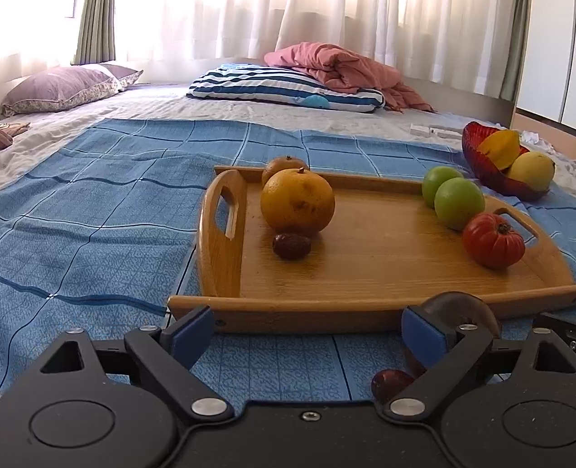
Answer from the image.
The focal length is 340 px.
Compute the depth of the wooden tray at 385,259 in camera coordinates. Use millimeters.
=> 297 mm
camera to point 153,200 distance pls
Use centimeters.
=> 35.6 cm
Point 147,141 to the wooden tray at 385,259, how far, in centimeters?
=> 45.3 cm
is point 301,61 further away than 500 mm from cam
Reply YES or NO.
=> YES
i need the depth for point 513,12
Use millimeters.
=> 1345 mm
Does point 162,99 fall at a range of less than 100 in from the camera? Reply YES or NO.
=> YES
